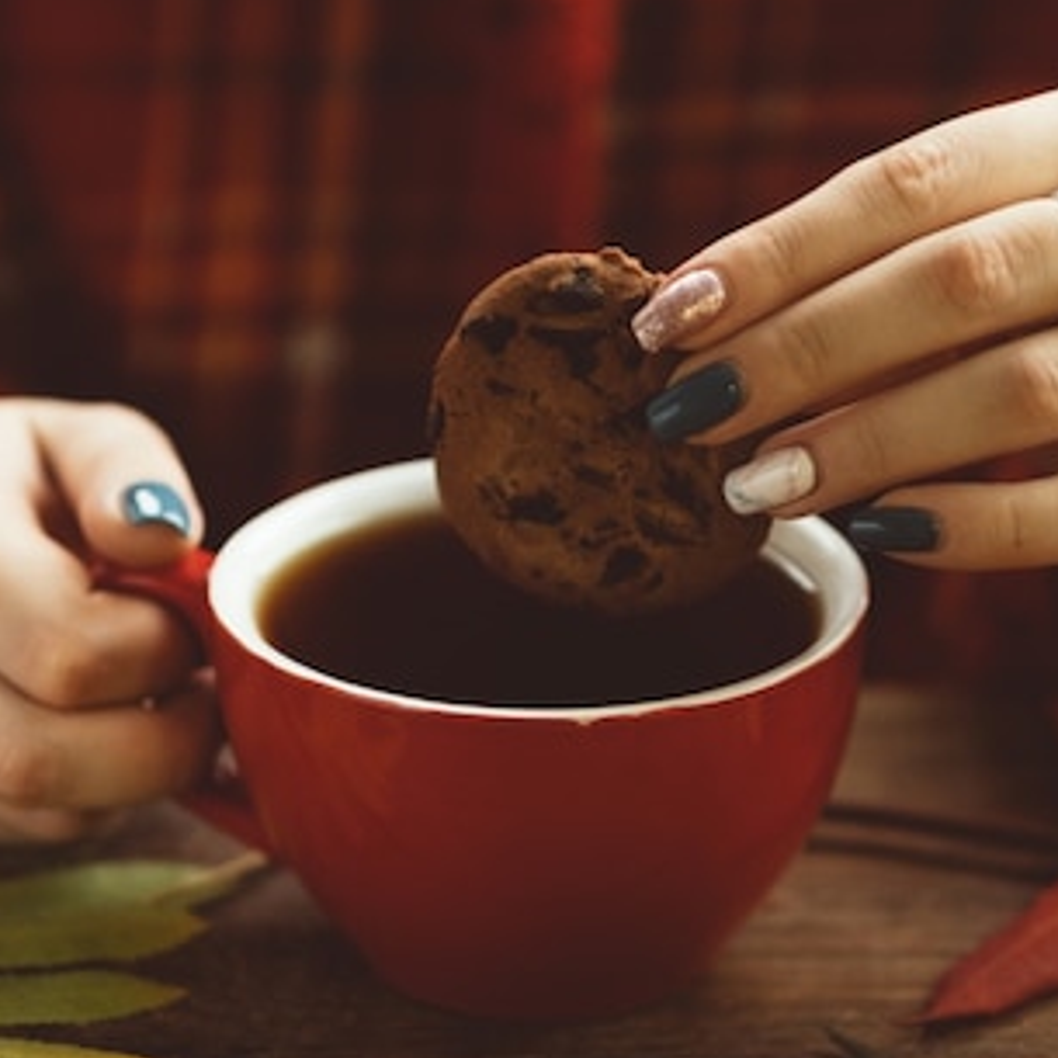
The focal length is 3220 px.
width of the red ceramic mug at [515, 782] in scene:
5 in
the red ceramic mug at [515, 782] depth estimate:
19 in
